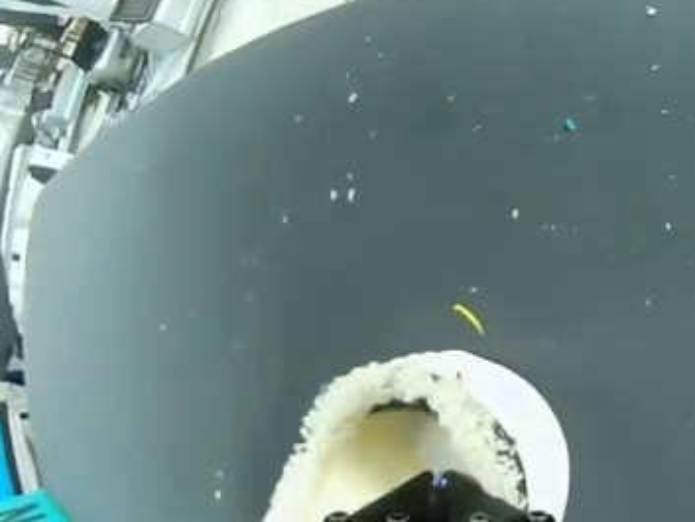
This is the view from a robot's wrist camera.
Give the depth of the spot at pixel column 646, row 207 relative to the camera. Approximately 0.104 metres
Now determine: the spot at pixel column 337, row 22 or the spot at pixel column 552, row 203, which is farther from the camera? The spot at pixel column 337, row 22
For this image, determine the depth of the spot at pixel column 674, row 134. Approximately 0.101 metres
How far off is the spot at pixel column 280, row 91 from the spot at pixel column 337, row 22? Approximately 0.043 metres
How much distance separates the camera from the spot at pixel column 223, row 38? Approximately 1.495 metres
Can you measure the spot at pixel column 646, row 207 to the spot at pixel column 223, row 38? Approximately 1.775 metres
